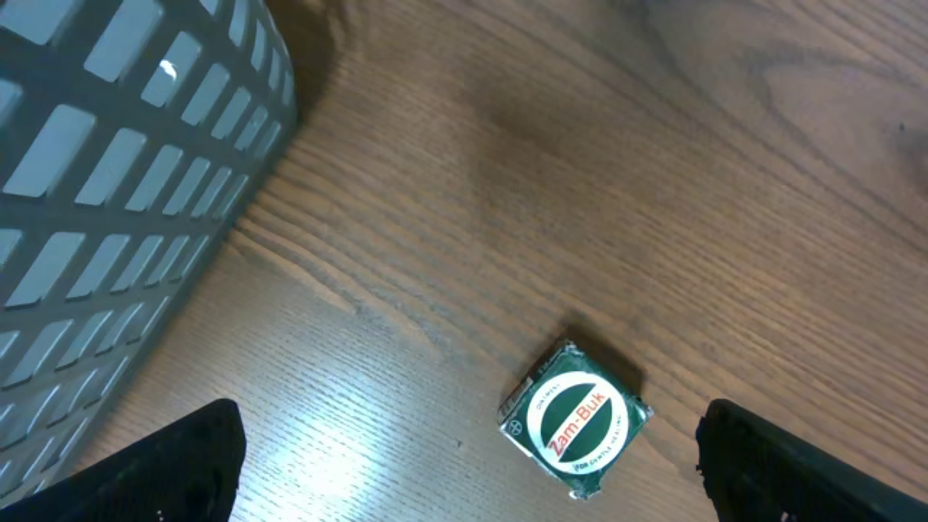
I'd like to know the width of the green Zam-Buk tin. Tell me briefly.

The green Zam-Buk tin has a width of 6.4 cm.

